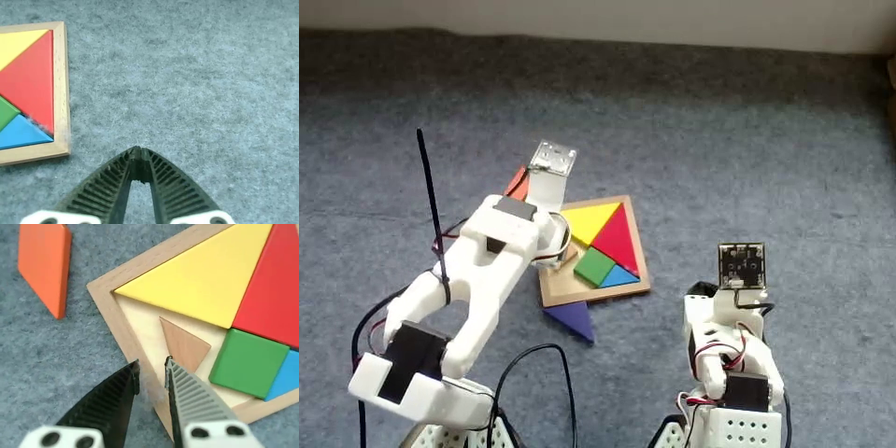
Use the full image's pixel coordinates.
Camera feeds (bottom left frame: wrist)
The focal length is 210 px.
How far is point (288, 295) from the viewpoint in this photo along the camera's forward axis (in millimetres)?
116

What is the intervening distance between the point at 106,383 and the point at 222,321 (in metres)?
0.07

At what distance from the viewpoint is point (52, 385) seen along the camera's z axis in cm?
14.1

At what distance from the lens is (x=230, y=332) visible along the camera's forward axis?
12.2 centimetres

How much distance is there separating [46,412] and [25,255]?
101 mm

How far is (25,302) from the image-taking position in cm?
12.9

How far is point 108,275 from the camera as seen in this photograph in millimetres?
116

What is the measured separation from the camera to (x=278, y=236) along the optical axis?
0.11 m

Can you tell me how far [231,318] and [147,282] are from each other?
2.02 inches

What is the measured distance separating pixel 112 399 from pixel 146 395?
4.0 cm

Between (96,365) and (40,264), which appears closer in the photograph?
(40,264)

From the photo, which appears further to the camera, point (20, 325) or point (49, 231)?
point (20, 325)

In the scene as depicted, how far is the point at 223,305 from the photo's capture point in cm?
11.7

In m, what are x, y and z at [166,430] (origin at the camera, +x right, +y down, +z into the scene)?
(0.011, 0.061, 0.137)

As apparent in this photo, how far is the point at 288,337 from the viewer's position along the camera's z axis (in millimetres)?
121

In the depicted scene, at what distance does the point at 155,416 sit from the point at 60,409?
0.213 ft

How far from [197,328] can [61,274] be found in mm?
84

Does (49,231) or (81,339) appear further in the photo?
(81,339)

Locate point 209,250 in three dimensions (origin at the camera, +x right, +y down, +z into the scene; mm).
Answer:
(32, -45, 111)

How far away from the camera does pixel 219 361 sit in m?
0.12

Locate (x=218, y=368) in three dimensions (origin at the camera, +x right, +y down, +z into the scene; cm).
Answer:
(4.1, 2.0, 12.6)
